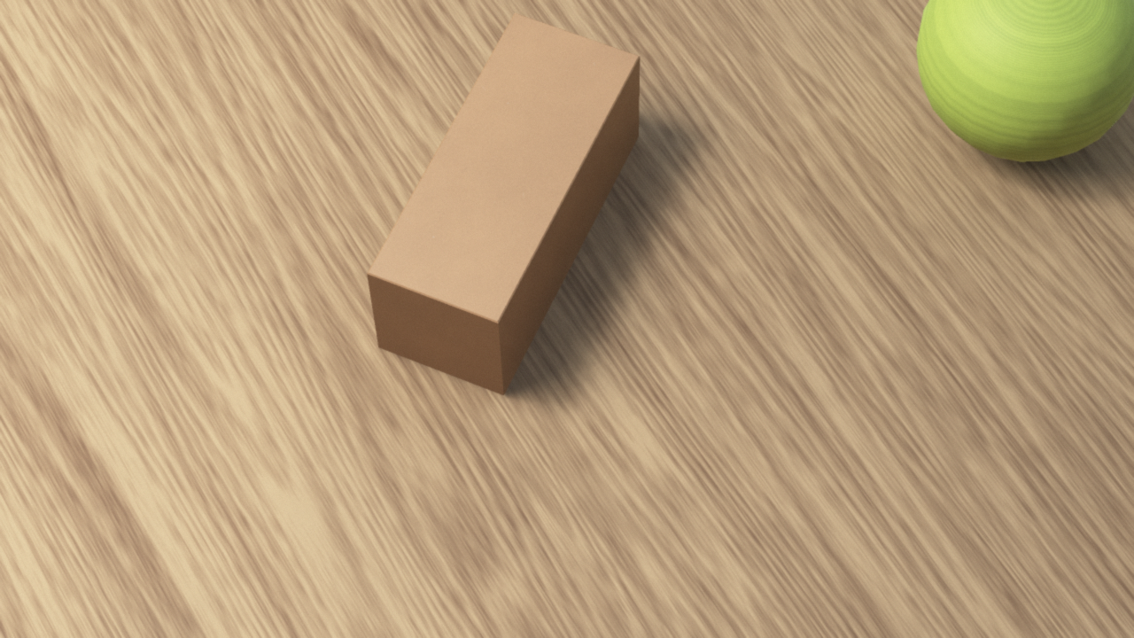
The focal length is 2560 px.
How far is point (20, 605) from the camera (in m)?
0.771
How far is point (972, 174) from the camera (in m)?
0.846
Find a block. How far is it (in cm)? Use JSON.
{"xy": [506, 204], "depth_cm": 78.8}
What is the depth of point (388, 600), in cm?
77.0
